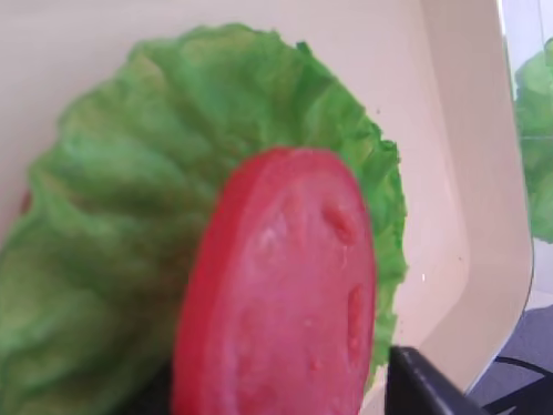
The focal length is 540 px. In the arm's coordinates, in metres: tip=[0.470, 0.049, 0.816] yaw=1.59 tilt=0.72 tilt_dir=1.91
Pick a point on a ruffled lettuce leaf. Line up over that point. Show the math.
Ruffled lettuce leaf: pixel (108, 245)
Going straight down, the gripper lands at: (300, 367)
Gap right in the picture ≈ -0.035 m
Gap up in the picture ≈ 0.029 m
Picture right, in the arm's axes = (cos(yaw), sin(yaw)) = (cos(1.59), sin(1.59)) = (-0.019, 1.000)
Picture up, in the arm's axes = (-sin(yaw), cos(yaw)) = (-1.000, -0.019)
Move = gap right × picture right + gap up × picture up = -0.035 × (-0.019, 1.000) + 0.029 × (-1.000, -0.019) = (-0.028, -0.036) m
Goal = tip + move = (0.470, 0.049) + (-0.028, -0.036) = (0.442, 0.013) m
Distance to move = √((-0.028)² + (-0.036)²) = 0.046 m
Lined up before moving (within 0.02 m)? 0.046 ≥ 0.02, so no
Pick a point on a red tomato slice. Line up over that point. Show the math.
Red tomato slice: pixel (274, 334)
Going straight down, the gripper lands at: (300, 367)
Gap right in the picture ≈ -0.021 m
Gap up in the picture ≈ 0.016 m
Picture right, in the arm's axes = (cos(yaw), sin(yaw)) = (cos(1.59), sin(1.59)) = (-0.019, 1.000)
Picture up, in the arm's axes = (-sin(yaw), cos(yaw)) = (-1.000, -0.019)
Move = gap right × picture right + gap up × picture up = -0.021 × (-0.019, 1.000) + 0.016 × (-1.000, -0.019) = (-0.016, -0.021) m
Goal = tip + move = (0.470, 0.049) + (-0.016, -0.021) = (0.454, 0.028) m
Distance to move = √((-0.016)² + (-0.021)²) = 0.026 m
Lined up before moving (within 0.02 m)? 0.026 ≥ 0.02, so no
